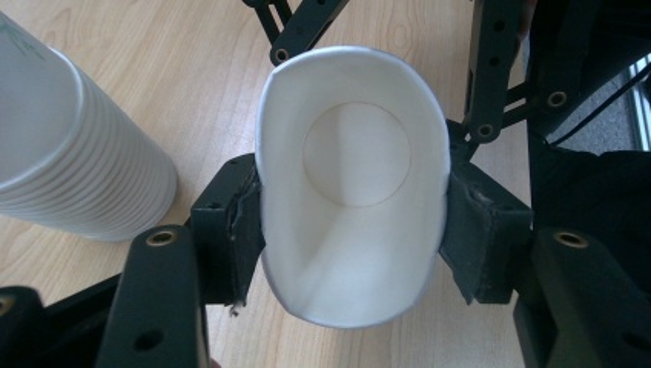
1. gripper aperture needed for the white paper cup located at x=353, y=155 in m? Tell me briefly.
It measures about 0.052m.
2. Estimate the physical length of the white paper cup located at x=353, y=155 from the picture. Give it in m. Tell me briefly.
About 0.076m.
